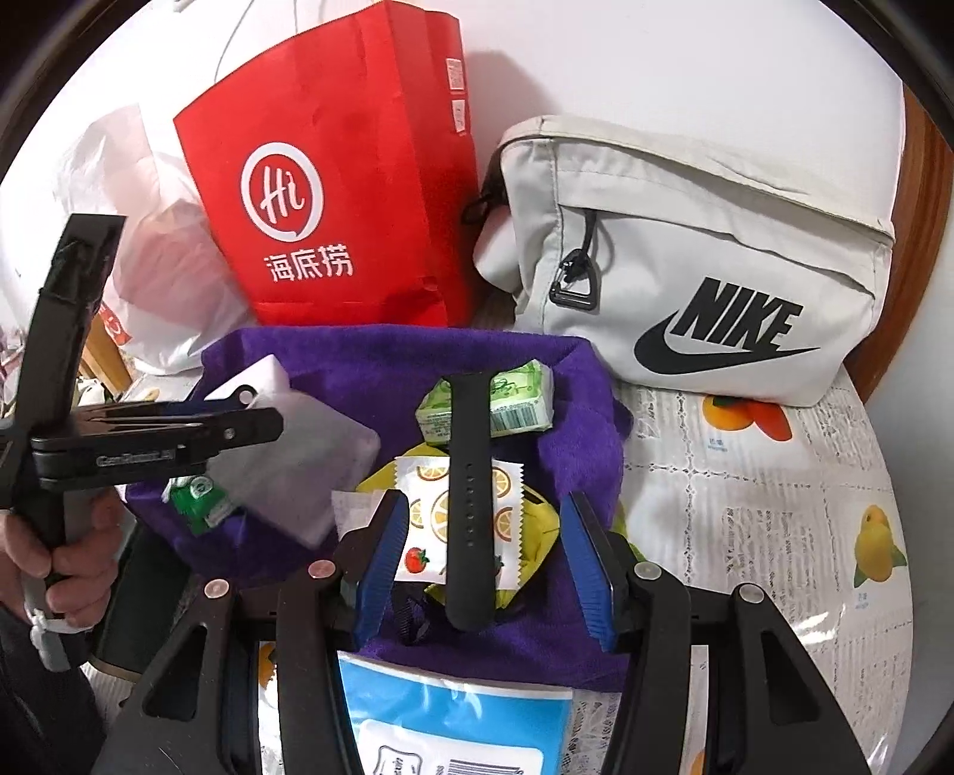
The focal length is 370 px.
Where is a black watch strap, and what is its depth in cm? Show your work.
Position in the image: (470, 501)
Endpoints: (447, 500), (493, 501)
Size in the image = sqrt((493 - 447)^2 + (501 - 500)^2) = 46 px
True size ≈ 2.0 cm
Depth = focal length * true size / size in the image = 370 * 2.0 / 46 = 16.1 cm
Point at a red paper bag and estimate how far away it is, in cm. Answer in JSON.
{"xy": [334, 197], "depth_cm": 20.8}
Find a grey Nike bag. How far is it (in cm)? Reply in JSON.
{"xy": [704, 268], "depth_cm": 17.9}
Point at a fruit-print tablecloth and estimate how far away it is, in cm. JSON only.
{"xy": [775, 507], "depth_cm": 17.9}
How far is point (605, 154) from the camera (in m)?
0.170
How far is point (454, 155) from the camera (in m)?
0.226
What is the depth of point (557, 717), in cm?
8.9
